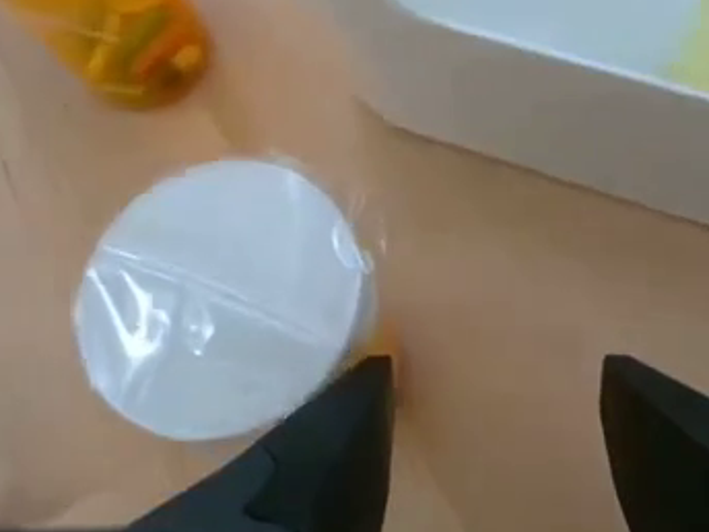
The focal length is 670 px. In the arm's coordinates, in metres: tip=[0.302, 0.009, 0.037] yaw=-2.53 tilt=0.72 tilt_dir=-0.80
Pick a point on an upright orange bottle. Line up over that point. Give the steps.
Upright orange bottle: pixel (219, 300)
Going straight down, the gripper lands at: (520, 422)
Offset right in the image ≈ -0.042 m
Offset up in the image ≈ 0.010 m
Image right, in the arm's axes = (cos(yaw), sin(yaw)) = (cos(-2.53), sin(-2.53)) = (-0.819, -0.574)
Image up, in the arm's axes = (-sin(yaw), cos(yaw)) = (0.574, -0.819)
Move = offset right × image right + offset up × image up = -0.042 × (-0.819, -0.574) + 0.010 × (0.574, -0.819) = (0.040, 0.016) m
Goal = tip + move = (0.302, 0.009) + (0.040, 0.016) = (0.342, 0.025) m
Length of the move = √(0.040² + 0.016²) = 0.043 m
Lined up already (within 0.02 m)? 0.043 ≥ 0.02, so no
